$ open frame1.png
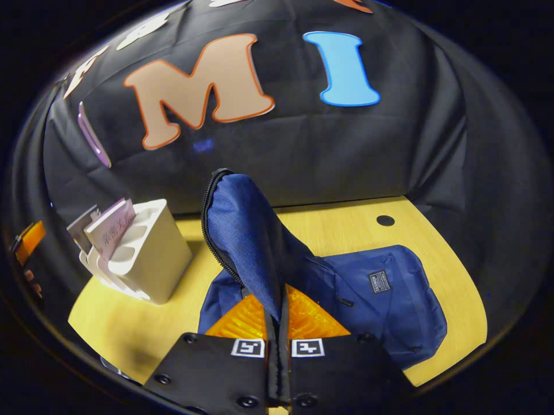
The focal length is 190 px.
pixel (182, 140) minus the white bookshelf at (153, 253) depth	0.076 metres
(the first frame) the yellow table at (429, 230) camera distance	0.393 metres
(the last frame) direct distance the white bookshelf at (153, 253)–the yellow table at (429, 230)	0.722 metres
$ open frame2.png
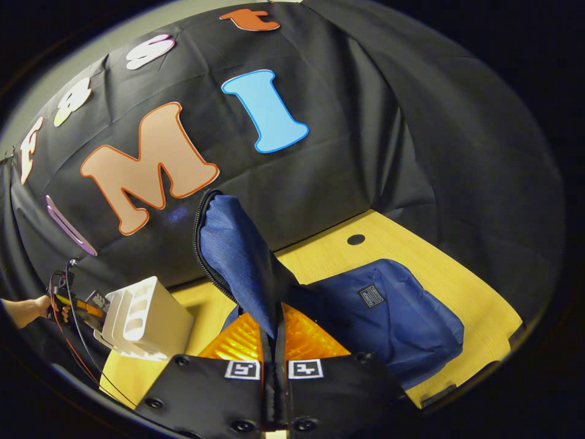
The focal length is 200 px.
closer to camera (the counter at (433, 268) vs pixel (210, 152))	The counter at (433, 268)
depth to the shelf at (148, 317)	0.295 metres
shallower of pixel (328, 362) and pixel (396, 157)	Pixel (328, 362)
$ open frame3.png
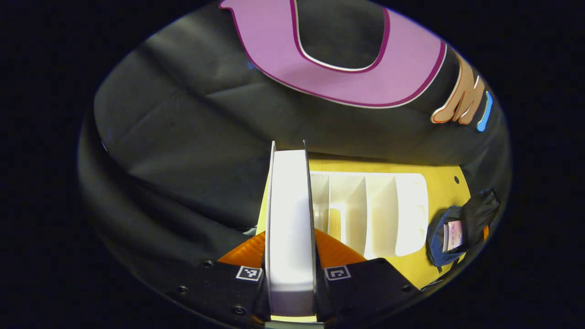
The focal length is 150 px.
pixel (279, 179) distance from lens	0.120 metres
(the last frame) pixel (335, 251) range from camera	0.084 metres
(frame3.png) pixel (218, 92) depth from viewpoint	0.223 metres
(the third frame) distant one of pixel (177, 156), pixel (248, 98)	Pixel (177, 156)
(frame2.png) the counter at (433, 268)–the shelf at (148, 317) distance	0.660 metres
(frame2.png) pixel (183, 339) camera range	0.364 metres
